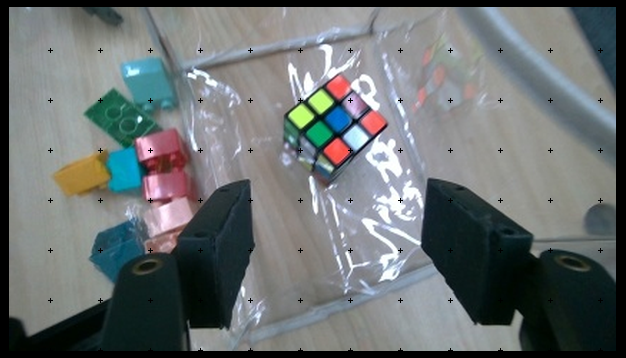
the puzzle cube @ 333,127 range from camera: 23 centimeters
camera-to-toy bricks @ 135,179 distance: 23 centimeters
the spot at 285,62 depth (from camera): 30 centimeters
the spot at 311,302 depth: 25 centimeters
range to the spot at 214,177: 27 centimeters
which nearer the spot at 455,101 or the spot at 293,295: the spot at 293,295
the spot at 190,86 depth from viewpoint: 28 centimeters
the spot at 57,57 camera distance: 27 centimeters
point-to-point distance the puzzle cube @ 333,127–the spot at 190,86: 14 centimeters
